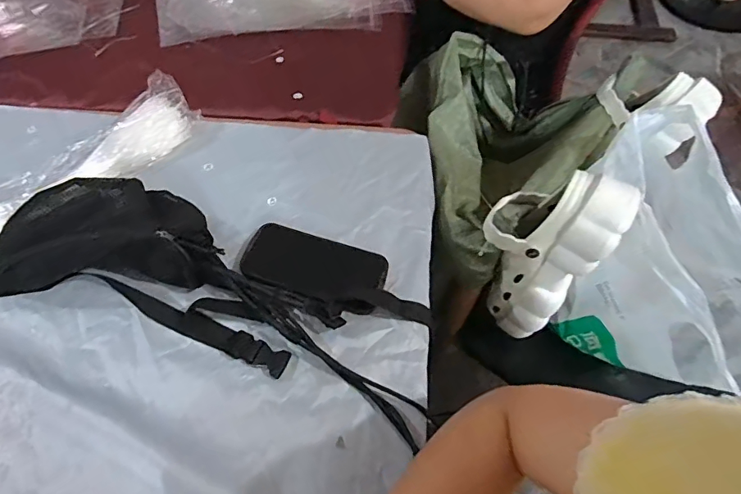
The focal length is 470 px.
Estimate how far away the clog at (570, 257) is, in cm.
60.8
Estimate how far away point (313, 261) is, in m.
0.547
